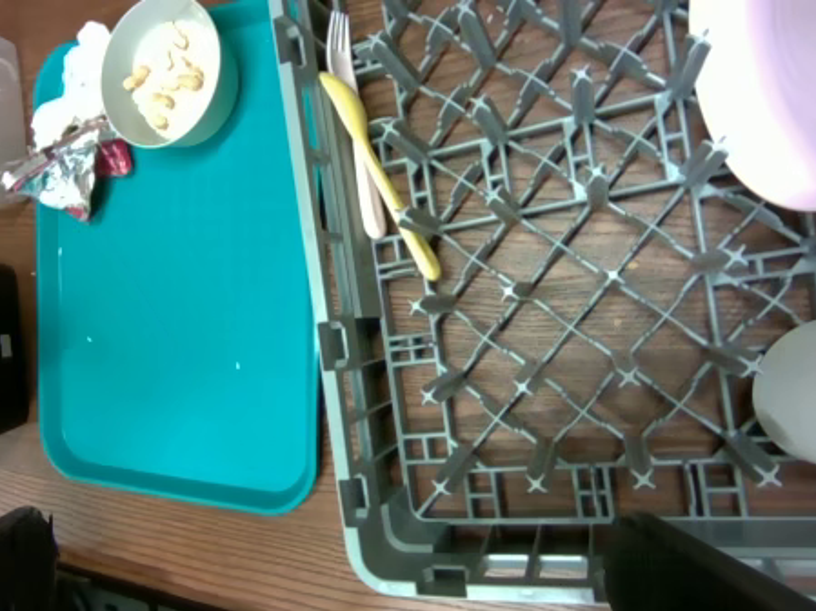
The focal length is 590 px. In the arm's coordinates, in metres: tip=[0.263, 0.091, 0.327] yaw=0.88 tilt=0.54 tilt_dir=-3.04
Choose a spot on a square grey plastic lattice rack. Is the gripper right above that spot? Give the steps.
Square grey plastic lattice rack: pixel (538, 379)
Where the gripper would land: (522, 353)
Gap right in the picture ≈ 0.011 m
Gap up in the picture ≈ -0.017 m
Picture right, in the arm's axes = (cos(yaw), sin(yaw)) = (cos(0.88), sin(0.88)) = (0.637, 0.771)
Picture up, in the arm's axes = (-sin(yaw), cos(yaw)) = (-0.771, 0.637)
Move = gap right × picture right + gap up × picture up = 0.011 × (0.637, 0.771) + (-0.017) × (-0.771, 0.637) = (0.020, -0.002) m
New position = tip + move = (0.263, 0.091) + (0.020, -0.002) = (0.283, 0.089) m
Distance to move = √(0.020² + (-0.002)²) = 0.02010 m
Lined up (within 0.02 m)? 0.02010 ≥ 0.02, so no
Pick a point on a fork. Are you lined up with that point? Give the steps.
Fork: pixel (340, 64)
Where the gripper would land: (522, 353)
Gap right in the picture ≈ -0.125 m
Gap up in the picture ≈ 0.199 m
Picture right, in the arm's axes = (cos(yaw), sin(yaw)) = (cos(0.88), sin(0.88)) = (0.637, 0.771)
Picture up, in the arm's axes = (-sin(yaw), cos(yaw)) = (-0.771, 0.637)
Move = gap right × picture right + gap up × picture up = -0.125 × (0.637, 0.771) + 0.199 × (-0.771, 0.637) = (-0.233, 0.030) m
New position = tip + move = (0.263, 0.091) + (-0.233, 0.030) = (0.030, 0.121) m
Distance to move = √((-0.233)² + 0.030²) = 0.235 m
Lined up (within 0.02 m)? 0.235 ≥ 0.02, so no
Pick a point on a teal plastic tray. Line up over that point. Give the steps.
Teal plastic tray: pixel (179, 357)
Where the gripper would land: (522, 353)
Gap right in the picture ≈ -0.289 m
Gap up in the picture ≈ -0.019 m
Picture right, in the arm's axes = (cos(yaw), sin(yaw)) = (cos(0.88), sin(0.88)) = (0.637, 0.771)
Picture up, in the arm's axes = (-sin(yaw), cos(yaw)) = (-0.771, 0.637)
Move = gap right × picture right + gap up × picture up = -0.289 × (0.637, 0.771) + (-0.019) × (-0.771, 0.637) = (-0.169, -0.235) m
New position = tip + move = (0.263, 0.091) + (-0.169, -0.235) = (0.094, -0.144) m
Distance to move = √((-0.169)² + (-0.235)²) = 0.289 m
Already lined up (within 0.02 m)? 0.289 ≥ 0.02, so no
